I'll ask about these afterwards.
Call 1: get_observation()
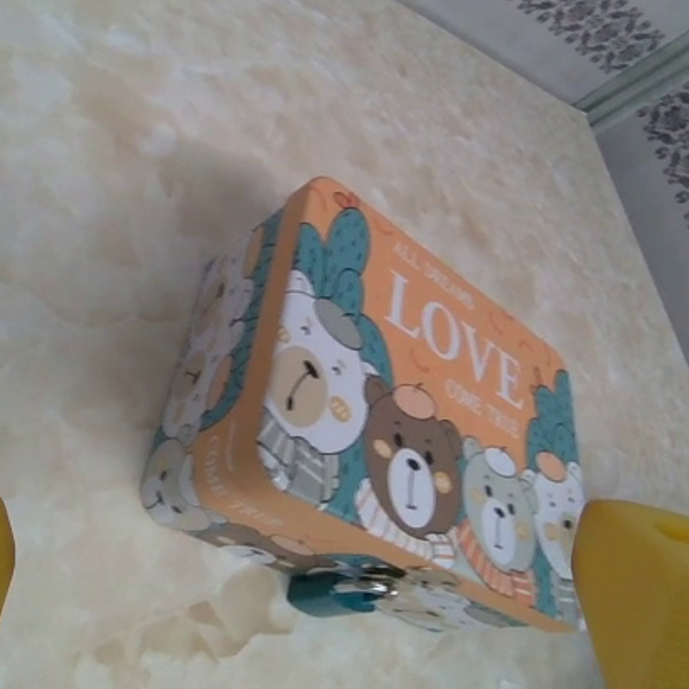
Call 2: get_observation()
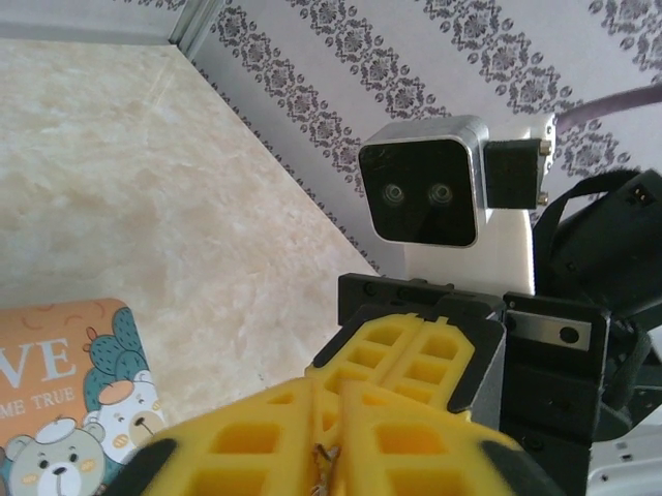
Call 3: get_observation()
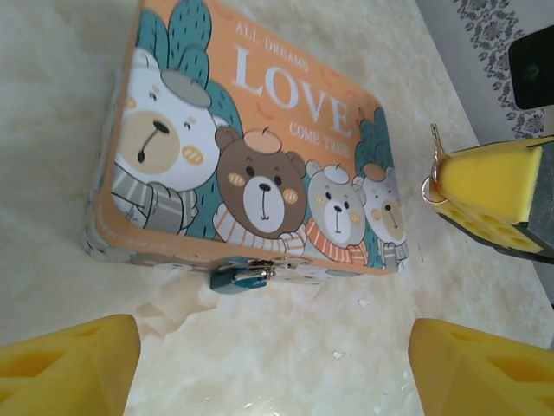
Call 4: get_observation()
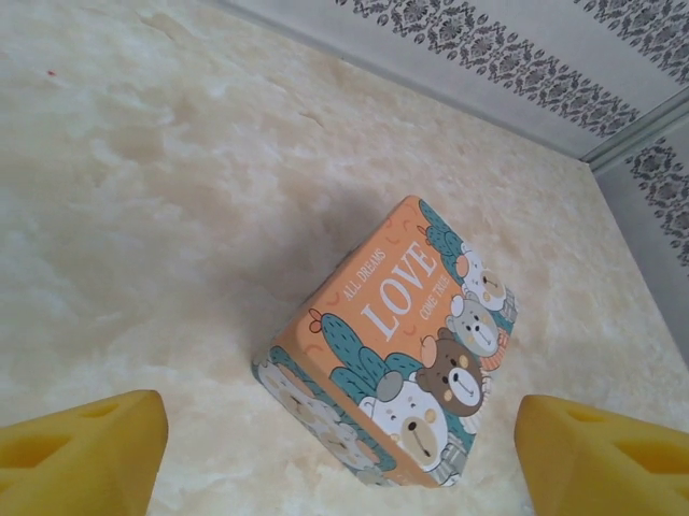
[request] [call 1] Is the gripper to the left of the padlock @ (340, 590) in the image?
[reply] Yes
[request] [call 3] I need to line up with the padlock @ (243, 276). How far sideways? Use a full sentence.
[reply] The left-right offset of the padlock @ (243, 276) with respect to the end effector is 0.6 inches left.
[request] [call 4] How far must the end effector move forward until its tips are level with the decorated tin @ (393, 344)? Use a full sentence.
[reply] Depth-wise, along the approach, the decorated tin @ (393, 344) lies in front of the fingers by 5.5 inches.
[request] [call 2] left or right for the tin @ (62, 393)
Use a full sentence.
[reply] Horizontally, the tin @ (62, 393) is offset from the gripper to the left.
